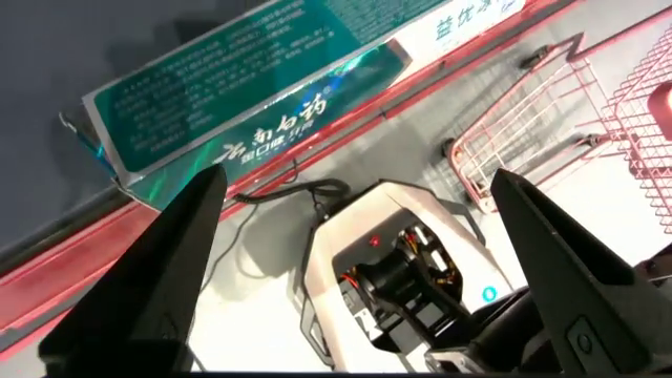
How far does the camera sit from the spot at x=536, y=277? Looks like 10.5 centimetres.
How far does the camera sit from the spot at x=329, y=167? Looks like 115.0 centimetres.
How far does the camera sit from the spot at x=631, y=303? Looks like 7.6 centimetres.
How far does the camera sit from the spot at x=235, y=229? Looks like 110.0 centimetres.
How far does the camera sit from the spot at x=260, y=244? Looks like 113.0 centimetres.
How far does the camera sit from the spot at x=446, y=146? Looks like 126.1 centimetres.
